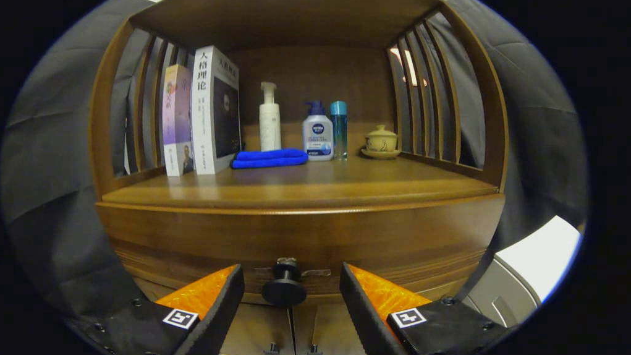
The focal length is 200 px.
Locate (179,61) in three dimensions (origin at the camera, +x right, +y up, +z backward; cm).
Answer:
(-30.2, 32.1, -31.2)

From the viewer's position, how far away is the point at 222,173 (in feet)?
0.967

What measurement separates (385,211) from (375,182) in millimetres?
65

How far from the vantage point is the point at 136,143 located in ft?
0.794

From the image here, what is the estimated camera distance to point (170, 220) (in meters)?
0.154

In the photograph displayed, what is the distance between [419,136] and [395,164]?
0.123m

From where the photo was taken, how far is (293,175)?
0.272 meters

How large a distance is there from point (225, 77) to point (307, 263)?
387 millimetres

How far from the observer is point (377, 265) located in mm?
176

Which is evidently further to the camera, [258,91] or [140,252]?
[258,91]

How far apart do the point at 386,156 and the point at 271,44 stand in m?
0.444

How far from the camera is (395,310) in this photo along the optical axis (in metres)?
0.072

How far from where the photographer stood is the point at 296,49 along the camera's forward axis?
442 millimetres

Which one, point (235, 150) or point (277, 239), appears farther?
point (235, 150)

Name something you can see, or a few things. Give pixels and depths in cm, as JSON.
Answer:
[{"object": "slim blue-topped bottle", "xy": [338, 128], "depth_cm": 40.6}, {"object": "folded blue cloth", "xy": [269, 158], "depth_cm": 34.4}, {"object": "saucer", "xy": [381, 155], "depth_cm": 40.2}, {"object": "white pump bottle", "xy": [269, 119], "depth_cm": 38.4}, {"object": "wooden cabinet", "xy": [296, 230], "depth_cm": 16.2}]

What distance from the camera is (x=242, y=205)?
0.539 feet

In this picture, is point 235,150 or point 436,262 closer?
point 436,262

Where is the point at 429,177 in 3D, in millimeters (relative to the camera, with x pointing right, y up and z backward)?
(155, 3, -245)
